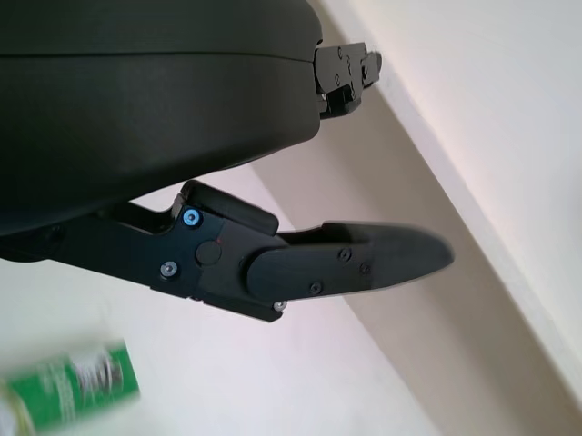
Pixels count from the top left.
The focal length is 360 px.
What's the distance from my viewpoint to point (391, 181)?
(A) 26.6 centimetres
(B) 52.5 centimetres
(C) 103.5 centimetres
(B) 52.5 centimetres
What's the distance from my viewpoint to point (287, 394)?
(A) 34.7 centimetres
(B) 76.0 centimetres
(A) 34.7 centimetres
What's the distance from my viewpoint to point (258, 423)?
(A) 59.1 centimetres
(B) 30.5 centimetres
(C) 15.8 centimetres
(B) 30.5 centimetres
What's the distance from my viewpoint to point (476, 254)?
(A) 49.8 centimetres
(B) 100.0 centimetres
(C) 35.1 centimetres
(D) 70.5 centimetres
(A) 49.8 centimetres
